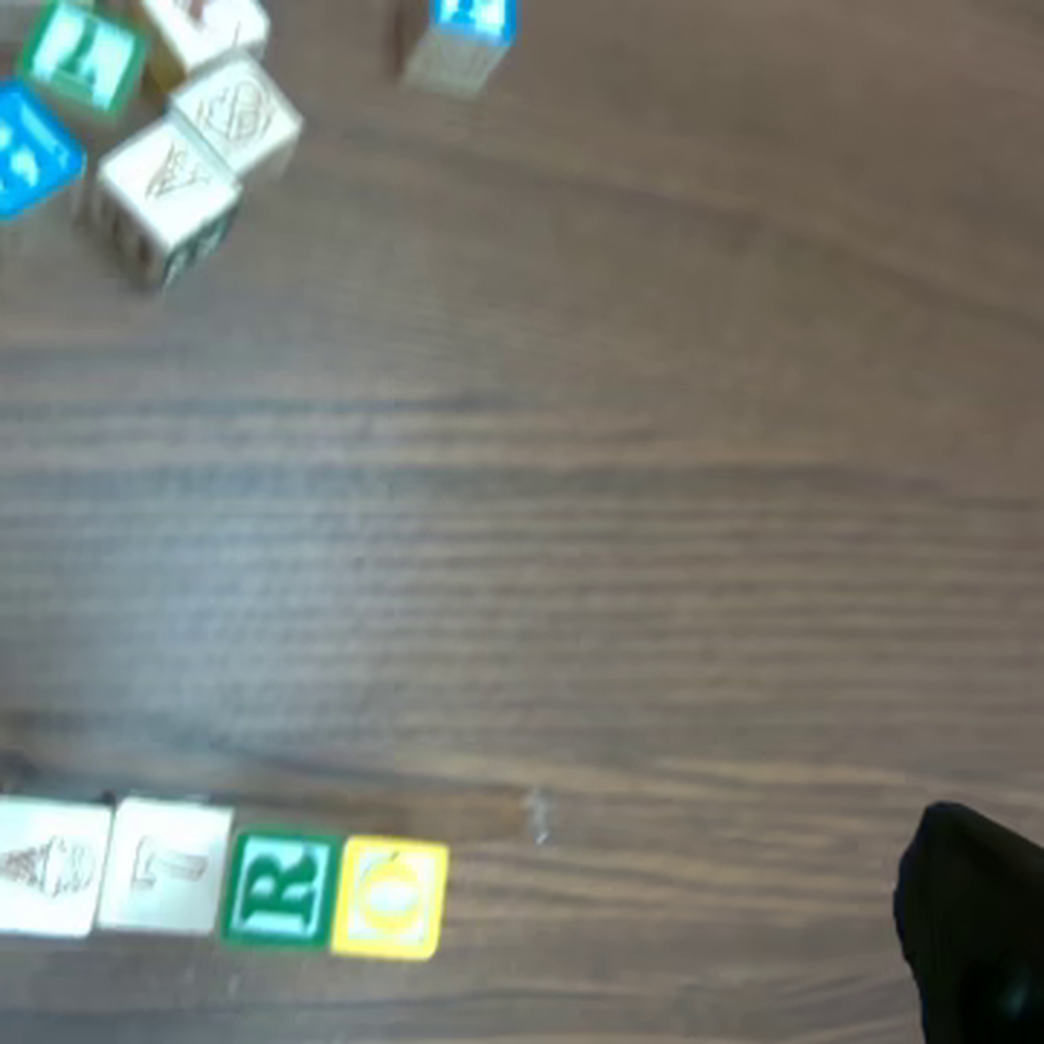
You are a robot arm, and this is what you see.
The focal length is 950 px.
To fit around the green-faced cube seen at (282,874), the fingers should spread 0.03 meters.
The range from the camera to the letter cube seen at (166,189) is 0.27 meters.
